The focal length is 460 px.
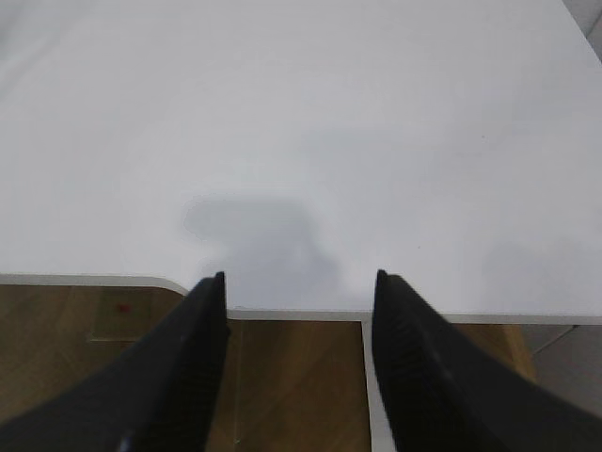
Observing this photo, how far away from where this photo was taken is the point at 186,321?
0.093 m

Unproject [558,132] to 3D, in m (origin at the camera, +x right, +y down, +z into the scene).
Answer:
(0.244, -0.073, 0.446)

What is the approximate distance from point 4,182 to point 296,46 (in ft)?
0.991

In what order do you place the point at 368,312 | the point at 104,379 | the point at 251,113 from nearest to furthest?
the point at 104,379 → the point at 368,312 → the point at 251,113

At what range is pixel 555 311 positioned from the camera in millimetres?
338

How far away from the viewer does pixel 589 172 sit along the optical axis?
1.374 feet

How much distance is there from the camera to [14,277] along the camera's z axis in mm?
327

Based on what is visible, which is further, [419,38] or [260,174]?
[419,38]

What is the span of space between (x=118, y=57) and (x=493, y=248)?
39.0 centimetres

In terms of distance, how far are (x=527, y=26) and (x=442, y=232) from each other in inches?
12.81

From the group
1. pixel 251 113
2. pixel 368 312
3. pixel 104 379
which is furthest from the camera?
pixel 251 113

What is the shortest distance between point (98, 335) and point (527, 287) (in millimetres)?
961

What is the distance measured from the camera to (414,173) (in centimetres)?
40.3

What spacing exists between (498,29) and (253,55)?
28.5 centimetres

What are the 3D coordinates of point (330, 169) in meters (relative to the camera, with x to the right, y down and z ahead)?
(0.024, -0.034, 0.400)

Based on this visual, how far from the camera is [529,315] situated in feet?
1.104

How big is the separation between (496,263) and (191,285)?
230 mm

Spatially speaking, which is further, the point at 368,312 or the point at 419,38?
the point at 419,38

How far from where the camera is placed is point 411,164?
40.9 centimetres

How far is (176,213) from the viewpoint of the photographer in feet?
1.187

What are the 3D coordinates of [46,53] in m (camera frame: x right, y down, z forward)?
(-0.252, -0.152, 0.457)

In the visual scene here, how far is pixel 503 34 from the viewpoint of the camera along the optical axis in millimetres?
532

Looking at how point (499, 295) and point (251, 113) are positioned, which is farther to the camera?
point (251, 113)
